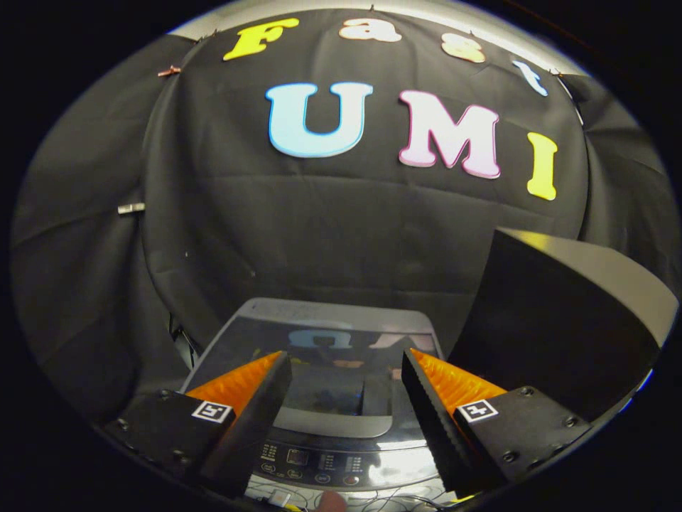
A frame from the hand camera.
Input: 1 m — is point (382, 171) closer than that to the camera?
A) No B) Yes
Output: B)
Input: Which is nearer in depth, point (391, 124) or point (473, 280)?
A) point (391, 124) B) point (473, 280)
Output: A)
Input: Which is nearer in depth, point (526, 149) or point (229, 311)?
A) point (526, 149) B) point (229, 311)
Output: A)
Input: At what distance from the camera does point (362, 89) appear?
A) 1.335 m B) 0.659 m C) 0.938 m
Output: B)
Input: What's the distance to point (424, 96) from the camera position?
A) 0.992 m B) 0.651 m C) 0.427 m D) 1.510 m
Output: B)
